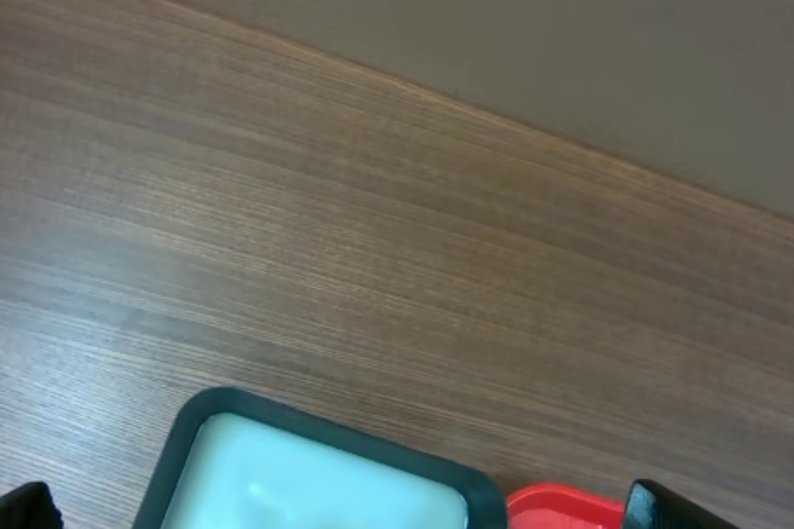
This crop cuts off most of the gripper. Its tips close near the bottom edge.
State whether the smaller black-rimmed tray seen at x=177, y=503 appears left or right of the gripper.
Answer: Left
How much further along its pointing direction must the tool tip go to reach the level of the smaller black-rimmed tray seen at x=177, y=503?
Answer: 6.6 in
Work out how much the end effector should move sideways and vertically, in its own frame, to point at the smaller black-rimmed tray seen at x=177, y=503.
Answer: Left 3.7 in / down 6.5 in
